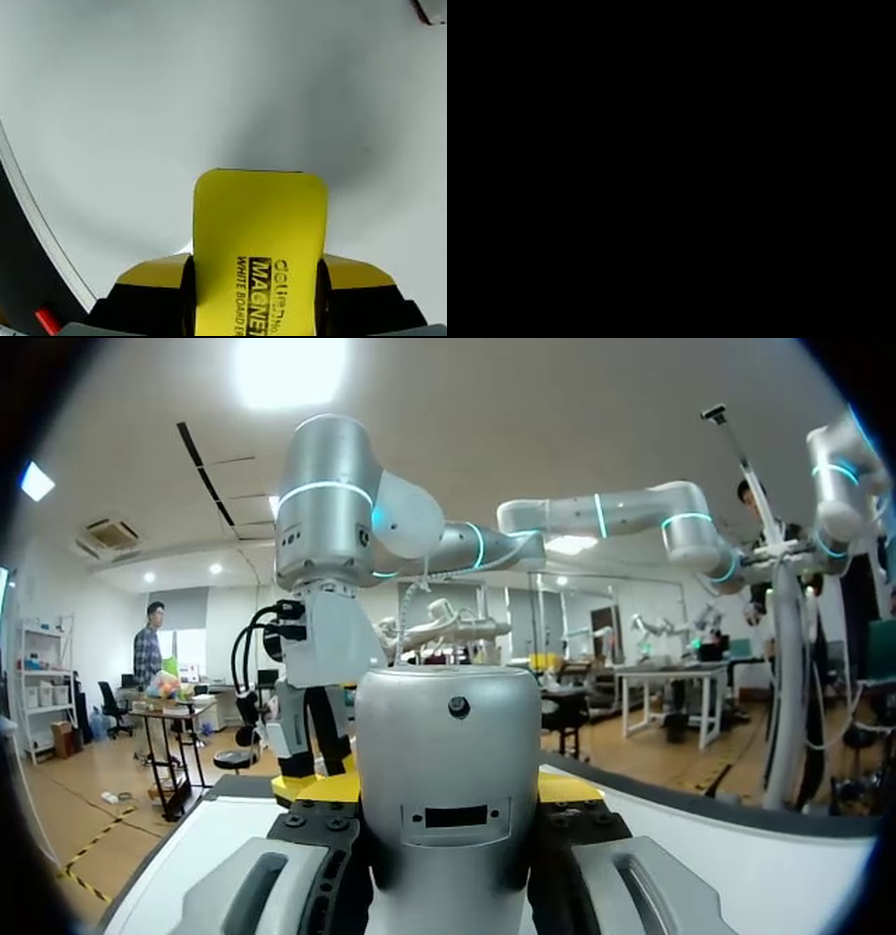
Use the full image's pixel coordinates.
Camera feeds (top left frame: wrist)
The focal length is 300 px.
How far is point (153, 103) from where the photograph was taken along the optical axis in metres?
0.189

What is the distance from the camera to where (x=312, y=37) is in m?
0.174

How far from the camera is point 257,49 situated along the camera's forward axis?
0.587 feet

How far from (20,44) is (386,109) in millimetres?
295

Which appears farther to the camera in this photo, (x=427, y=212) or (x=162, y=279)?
(x=427, y=212)

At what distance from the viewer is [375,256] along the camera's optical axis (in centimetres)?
17.5

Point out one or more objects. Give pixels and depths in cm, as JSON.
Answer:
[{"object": "yellow eraser", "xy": [258, 279], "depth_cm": 9.8}]

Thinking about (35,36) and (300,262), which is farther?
(35,36)

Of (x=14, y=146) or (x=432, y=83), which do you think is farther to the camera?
(x=14, y=146)

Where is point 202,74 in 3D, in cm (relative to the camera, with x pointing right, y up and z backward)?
(-1.4, 5.8, -18.4)

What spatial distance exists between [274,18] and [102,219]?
0.180m

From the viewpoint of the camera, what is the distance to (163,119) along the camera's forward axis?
0.618 ft

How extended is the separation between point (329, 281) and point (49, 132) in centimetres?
21.0

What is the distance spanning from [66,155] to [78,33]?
0.092 metres

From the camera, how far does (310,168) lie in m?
0.178

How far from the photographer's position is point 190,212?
0.618 ft

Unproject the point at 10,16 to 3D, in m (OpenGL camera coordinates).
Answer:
(-0.209, 0.132, -0.206)

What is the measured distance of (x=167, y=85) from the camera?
0.187 metres
